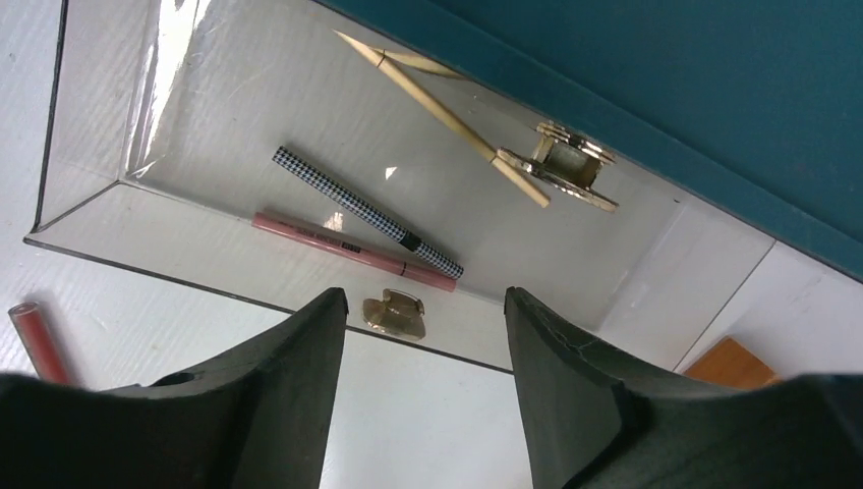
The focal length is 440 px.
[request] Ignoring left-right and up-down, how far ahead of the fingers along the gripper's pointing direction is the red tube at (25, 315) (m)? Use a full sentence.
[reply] The forward distance from the fingertips along the gripper's pointing direction to the red tube at (25, 315) is 0.04 metres.
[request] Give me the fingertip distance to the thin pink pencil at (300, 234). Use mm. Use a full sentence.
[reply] Distance from the claw tips to the thin pink pencil at (300, 234) is estimated at 131 millimetres.
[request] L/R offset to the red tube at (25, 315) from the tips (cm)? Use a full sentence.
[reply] The arm's lateral step to align the jaws with the red tube at (25, 315) is 23 centimetres to the left.
